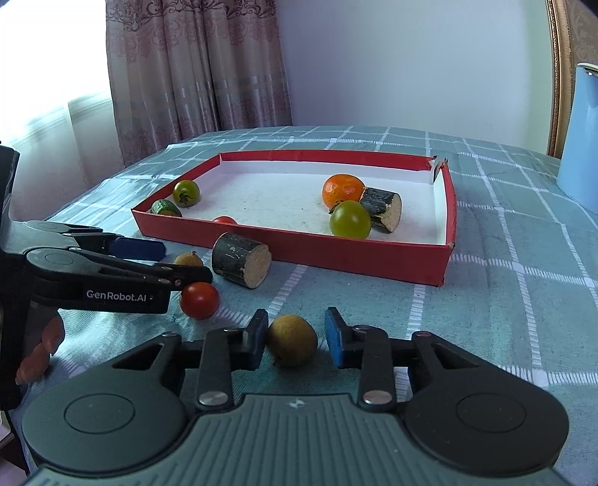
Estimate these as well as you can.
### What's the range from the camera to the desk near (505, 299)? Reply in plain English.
The camera sees the desk near (505, 299) at a depth of 161 mm.

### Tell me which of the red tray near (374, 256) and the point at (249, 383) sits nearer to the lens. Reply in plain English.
The red tray near (374, 256) and the point at (249, 383) differ in depth, and the closer of them is the point at (249, 383).

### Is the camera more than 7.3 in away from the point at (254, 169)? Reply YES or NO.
YES

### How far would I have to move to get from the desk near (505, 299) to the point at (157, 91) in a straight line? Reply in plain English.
The Euclidean distance from the desk near (505, 299) to the point at (157, 91) measures 1165 mm.

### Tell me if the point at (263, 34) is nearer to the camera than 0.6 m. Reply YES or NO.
NO

